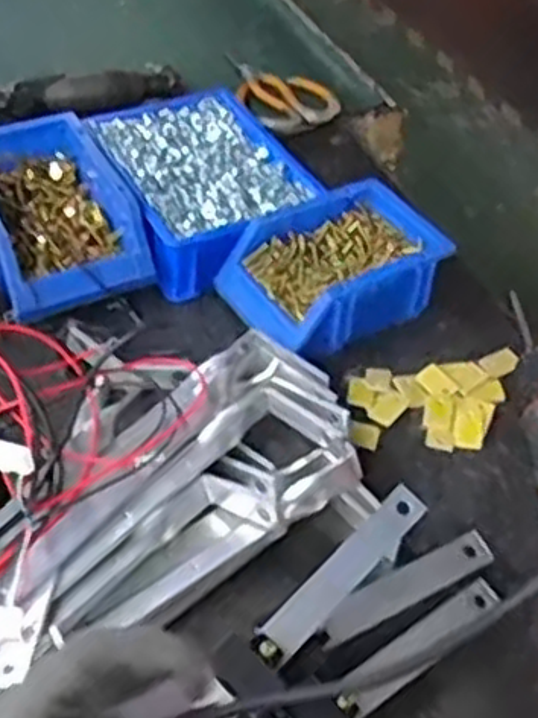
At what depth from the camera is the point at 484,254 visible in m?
2.19

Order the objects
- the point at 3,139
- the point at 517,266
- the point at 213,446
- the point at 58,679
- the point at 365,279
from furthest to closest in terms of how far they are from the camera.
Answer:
the point at 517,266 > the point at 3,139 > the point at 365,279 > the point at 213,446 > the point at 58,679

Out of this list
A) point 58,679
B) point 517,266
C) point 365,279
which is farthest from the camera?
point 517,266

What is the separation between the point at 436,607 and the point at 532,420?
6.51 inches

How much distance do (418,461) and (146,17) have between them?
69.9cm

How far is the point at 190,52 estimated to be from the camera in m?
1.04

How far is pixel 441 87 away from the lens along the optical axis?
2.63 metres

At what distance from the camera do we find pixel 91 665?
0.32m

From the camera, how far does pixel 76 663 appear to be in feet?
1.04

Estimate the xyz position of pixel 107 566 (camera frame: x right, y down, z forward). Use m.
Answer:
(-0.095, 0.120, 0.553)

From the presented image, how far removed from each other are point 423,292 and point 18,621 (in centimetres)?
37.1

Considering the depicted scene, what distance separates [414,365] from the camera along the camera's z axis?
71.7 centimetres

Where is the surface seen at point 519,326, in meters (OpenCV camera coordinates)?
(0.196, -0.026, 0.738)

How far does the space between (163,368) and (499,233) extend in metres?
1.67

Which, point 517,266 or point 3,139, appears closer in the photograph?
point 3,139

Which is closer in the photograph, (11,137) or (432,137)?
(11,137)

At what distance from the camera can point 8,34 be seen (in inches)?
41.81

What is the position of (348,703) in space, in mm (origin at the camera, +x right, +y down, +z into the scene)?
(40, 174, 489)

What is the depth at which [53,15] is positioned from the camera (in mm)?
1091

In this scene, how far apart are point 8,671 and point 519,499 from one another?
32.8cm

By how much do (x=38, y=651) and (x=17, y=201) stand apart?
15.82 inches

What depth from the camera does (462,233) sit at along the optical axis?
2219 mm
